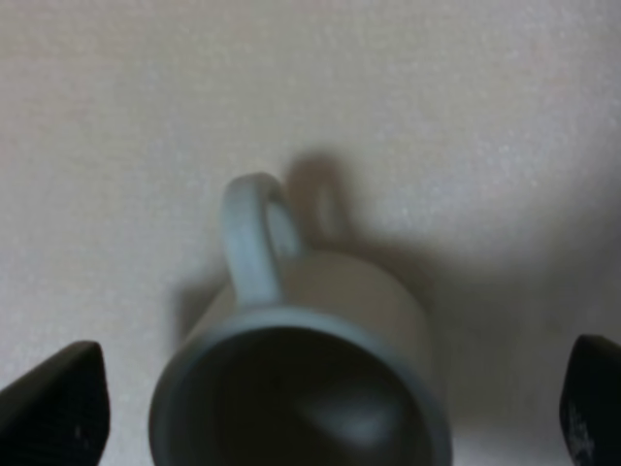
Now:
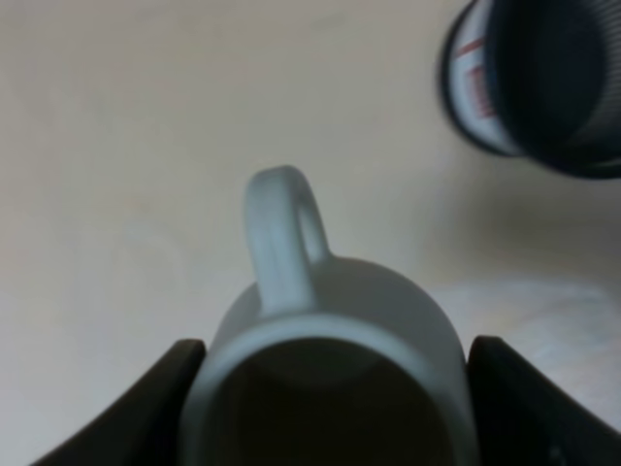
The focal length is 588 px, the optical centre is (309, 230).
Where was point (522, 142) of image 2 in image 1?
out of view
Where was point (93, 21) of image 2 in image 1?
out of view
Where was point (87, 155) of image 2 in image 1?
[251, 53]
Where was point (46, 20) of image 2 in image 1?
out of view
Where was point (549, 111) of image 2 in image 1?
out of view
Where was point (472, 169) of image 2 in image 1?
out of view
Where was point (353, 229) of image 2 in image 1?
out of view
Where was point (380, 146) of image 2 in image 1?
out of view
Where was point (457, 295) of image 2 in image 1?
out of view
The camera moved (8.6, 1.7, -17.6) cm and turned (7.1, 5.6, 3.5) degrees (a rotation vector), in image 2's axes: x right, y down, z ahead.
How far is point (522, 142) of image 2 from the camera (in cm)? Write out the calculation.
Same point in image 1: out of view, so can't triangulate
Depth by eye ~ 20.9 cm
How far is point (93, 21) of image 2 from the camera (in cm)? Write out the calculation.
Same point in image 1: out of view, so can't triangulate
Depth by eye ~ 29.2 cm
